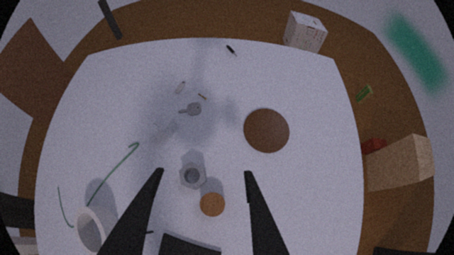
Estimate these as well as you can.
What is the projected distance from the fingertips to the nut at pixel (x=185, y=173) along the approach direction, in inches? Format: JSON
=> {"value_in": 2.1}
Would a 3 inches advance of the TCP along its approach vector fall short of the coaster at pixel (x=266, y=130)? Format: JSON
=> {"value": true}
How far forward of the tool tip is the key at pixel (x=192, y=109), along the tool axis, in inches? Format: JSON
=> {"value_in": 6.2}
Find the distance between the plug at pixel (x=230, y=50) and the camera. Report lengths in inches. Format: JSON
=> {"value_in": 13.6}
